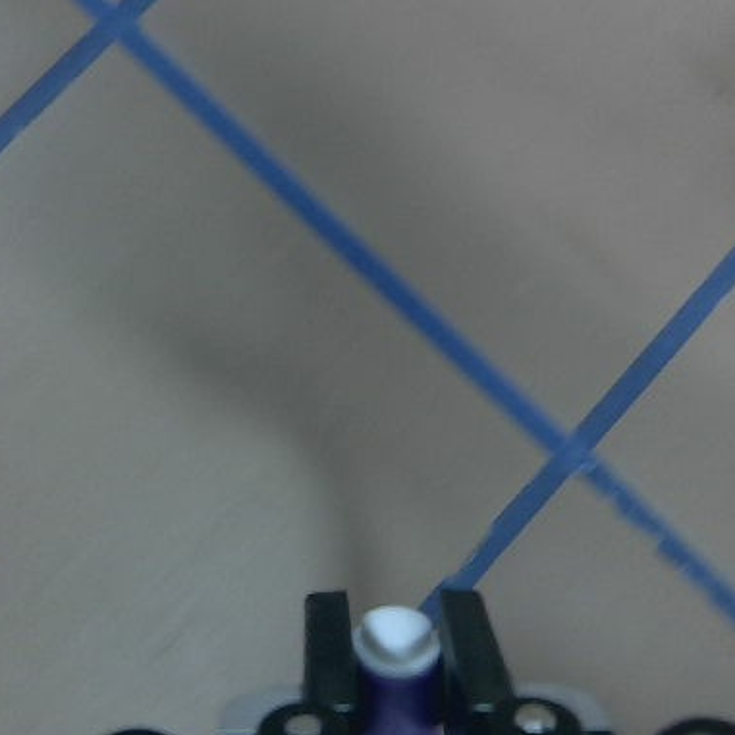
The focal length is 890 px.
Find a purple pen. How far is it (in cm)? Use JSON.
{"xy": [392, 641], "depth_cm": 13.8}
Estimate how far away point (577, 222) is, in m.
0.347
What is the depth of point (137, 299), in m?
0.335
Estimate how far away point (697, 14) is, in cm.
35.9
